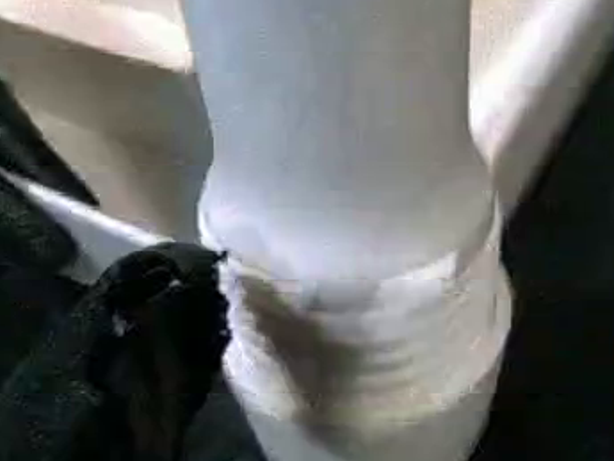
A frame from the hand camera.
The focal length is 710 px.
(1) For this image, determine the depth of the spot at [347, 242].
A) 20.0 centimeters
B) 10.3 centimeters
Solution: B
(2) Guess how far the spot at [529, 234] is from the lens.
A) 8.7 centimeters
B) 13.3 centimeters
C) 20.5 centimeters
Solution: C
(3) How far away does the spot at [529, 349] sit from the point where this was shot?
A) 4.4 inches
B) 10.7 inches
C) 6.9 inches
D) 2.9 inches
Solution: C
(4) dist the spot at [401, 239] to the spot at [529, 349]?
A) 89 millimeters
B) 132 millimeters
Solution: A
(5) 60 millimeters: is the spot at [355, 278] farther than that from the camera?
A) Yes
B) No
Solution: A
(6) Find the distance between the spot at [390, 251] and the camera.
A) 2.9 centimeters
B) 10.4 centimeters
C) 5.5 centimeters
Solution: B
